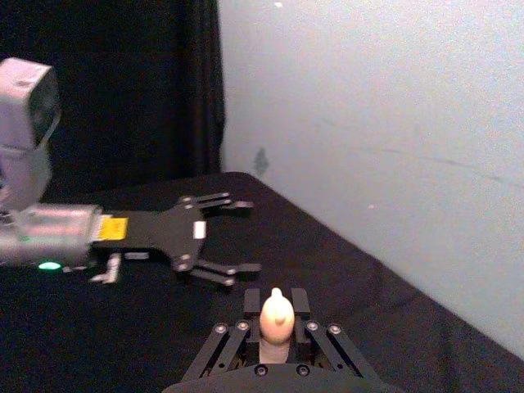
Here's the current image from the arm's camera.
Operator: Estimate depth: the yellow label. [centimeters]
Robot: 29.1
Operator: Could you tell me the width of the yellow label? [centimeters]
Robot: 2.2
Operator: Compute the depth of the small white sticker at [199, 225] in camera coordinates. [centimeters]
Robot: 30.5
